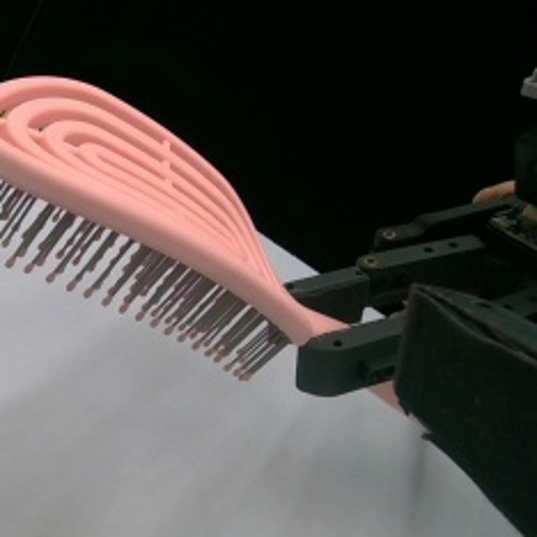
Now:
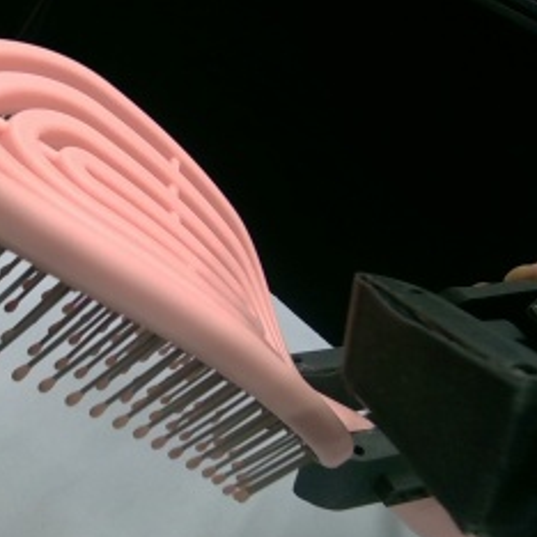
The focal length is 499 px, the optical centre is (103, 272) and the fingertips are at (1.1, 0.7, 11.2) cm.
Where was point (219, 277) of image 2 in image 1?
[207, 222]
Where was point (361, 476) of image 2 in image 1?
[345, 364]
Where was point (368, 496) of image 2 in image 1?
[355, 380]
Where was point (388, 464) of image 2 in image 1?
[364, 351]
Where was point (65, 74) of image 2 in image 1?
[78, 93]
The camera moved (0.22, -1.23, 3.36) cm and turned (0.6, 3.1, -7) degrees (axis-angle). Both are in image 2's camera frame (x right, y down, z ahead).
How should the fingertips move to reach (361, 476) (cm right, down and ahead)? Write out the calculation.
Same point in image 1: (345, 364)
Lens distortion: small
Corrected for the turn = (345, 364) rotated by (-0.6, -3.1, 7) degrees = (300, 394)
Shift in y = 394 - 476 = -82 px
Pixels from centre = 394 - 272 = 122 px
Depth = (focal length * move down - pixels from centre * move ahead) / shift = (499 * (-1.23) - 122 * 3.36) / (-82) = (-613.77 - 409.92) / (-82) = -1023.69 / (-82) = 12.5 cm
Right of the camera = (x - centre x) * depth / focal length = (361 - 103) * 12.5 / 499 = 6.5 cm
Down from the camera = (y - centre y) * depth / focal length = (476 - 272) * 12.5 / 499 = 5.1 cm
Offset = (right, down, depth) - fingertips = (6.5, 5.1, 12.5) - (1.1, 0.7, 11.2) = (5.4, 4.4, 1.3) cm
Would the fingertips close on that exact spot? no
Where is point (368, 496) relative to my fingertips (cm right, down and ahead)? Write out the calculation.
Same point in image 1: (355, 380)
Lens distortion: small
Corrected for the turn = (355, 380) rotated by (-0.6, -3.1, 7) degrees = (308, 410)
Shift in y = 410 - 496 = -86 px
Pixels from centre = 410 - 272 = 138 px
Depth = (focal length * move down - pixels from centre * move ahead) / shift = (499 * (-1.23) - 138 * 3.36) / (-86) = (-613.77 - 463.68) / (-86) = -1077.45 / (-86) = 12.5 cm
Right of the camera = (x - centre x) * depth / focal length = (368 - 103) * 12.5 / 499 = 6.6 cm
Down from the camera = (y - centre y) * depth / focal length = (496 - 272) * 12.5 / 499 = 5.6 cm
Offset = (right, down, depth) - fingertips = (6.6, 5.6, 12.5) - (1.1, 0.7, 11.2) = (5.5, 4.9, 1.3) cm
Would the fingertips close on that exact spot? no
